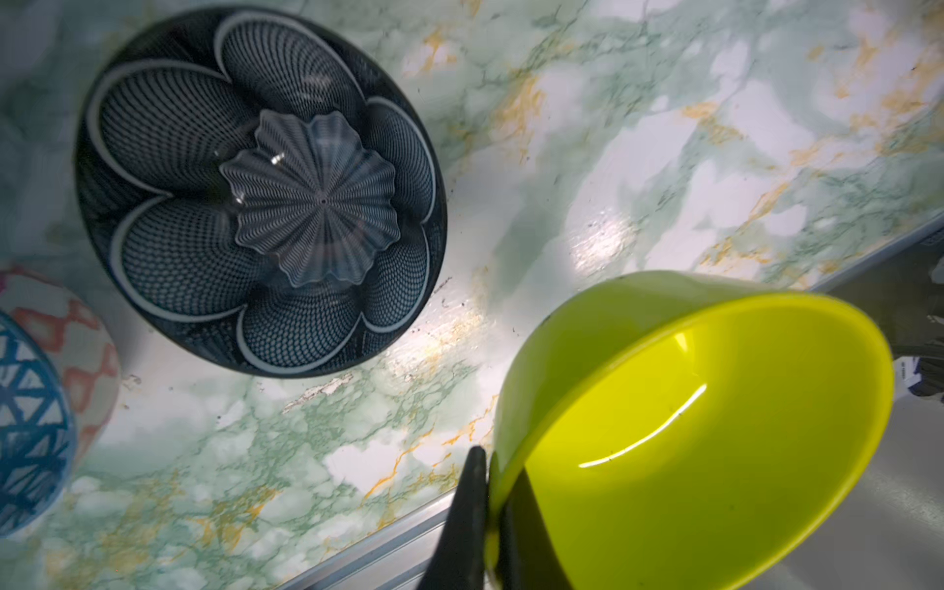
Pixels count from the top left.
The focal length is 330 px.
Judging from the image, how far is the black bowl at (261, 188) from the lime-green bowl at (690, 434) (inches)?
8.1 inches
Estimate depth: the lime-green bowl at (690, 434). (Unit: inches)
5.2 inches
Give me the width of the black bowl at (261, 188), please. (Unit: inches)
4.5 inches
